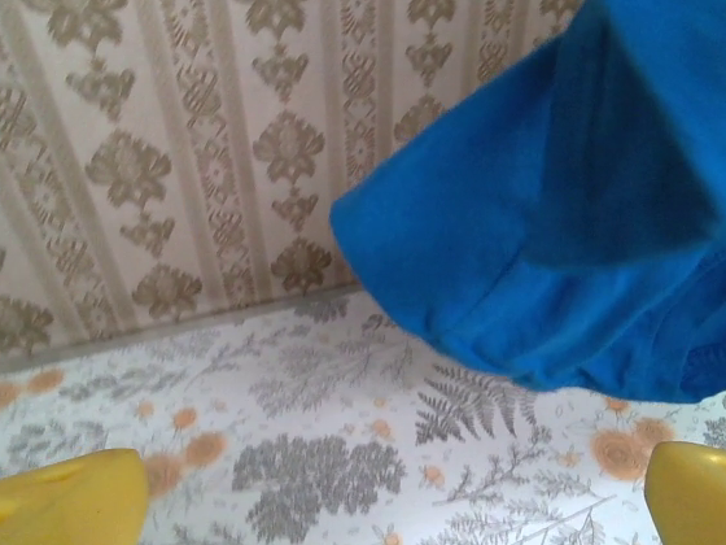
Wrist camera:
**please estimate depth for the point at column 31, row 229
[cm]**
Looks like 45.1 centimeters.

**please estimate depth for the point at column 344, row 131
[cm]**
Looks like 49.6 centimeters.

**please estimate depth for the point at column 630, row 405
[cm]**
Looks like 42.9 centimeters.

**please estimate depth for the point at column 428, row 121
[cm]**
Looks like 51.9 centimeters.

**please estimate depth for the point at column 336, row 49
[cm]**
Looks like 45.0 centimeters.

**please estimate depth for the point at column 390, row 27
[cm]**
Looks like 45.5 centimeters.

